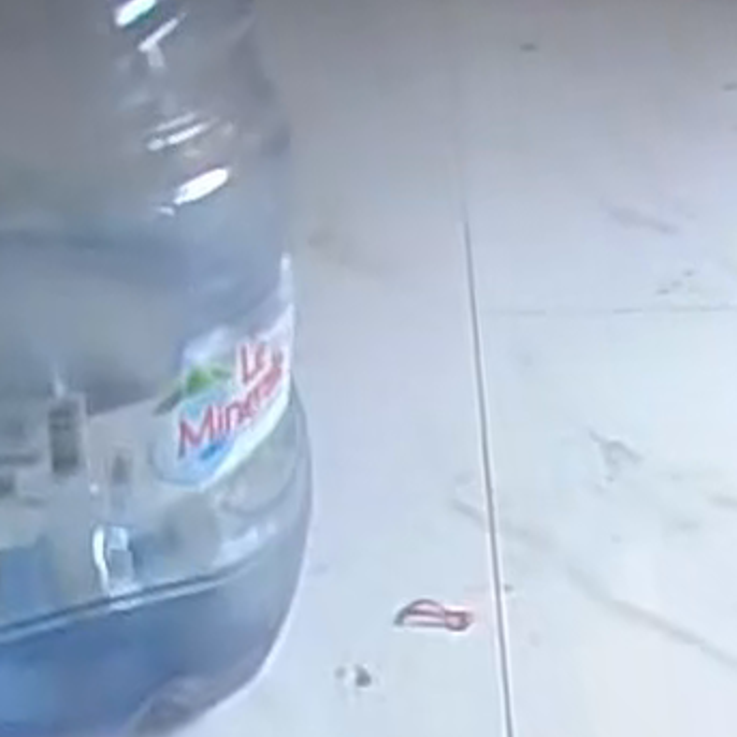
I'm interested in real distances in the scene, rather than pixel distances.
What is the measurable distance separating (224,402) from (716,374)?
0.436 metres

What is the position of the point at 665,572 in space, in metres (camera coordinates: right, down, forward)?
(0.152, 0.104, 0.838)

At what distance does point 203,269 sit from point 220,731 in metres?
0.207

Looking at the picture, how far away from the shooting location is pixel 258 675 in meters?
0.774

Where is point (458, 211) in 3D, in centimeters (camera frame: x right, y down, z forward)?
(7.6, -13.2, 136.9)

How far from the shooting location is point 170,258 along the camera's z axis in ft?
2.501

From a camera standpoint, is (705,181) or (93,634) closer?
(93,634)

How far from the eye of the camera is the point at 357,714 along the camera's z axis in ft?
2.499

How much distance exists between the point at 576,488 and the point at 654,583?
0.100 m

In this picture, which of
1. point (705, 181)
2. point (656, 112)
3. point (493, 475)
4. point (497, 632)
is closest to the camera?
point (497, 632)

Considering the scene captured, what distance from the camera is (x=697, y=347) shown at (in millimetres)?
1047

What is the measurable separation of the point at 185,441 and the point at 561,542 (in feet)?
0.897

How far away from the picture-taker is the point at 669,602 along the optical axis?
81.3 centimetres

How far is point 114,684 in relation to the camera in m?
0.746

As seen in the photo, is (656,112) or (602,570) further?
(656,112)

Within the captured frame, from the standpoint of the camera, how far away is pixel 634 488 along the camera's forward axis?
0.916 meters

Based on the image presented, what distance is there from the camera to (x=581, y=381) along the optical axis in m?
0.998

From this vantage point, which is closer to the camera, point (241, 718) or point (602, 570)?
point (241, 718)

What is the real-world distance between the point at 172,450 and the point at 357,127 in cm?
84.5

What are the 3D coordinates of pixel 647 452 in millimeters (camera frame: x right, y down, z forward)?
(161, 48, 940)

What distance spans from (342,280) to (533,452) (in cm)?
23.4

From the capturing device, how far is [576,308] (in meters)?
1.105

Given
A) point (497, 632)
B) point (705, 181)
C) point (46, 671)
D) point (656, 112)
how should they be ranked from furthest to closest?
point (656, 112), point (705, 181), point (497, 632), point (46, 671)
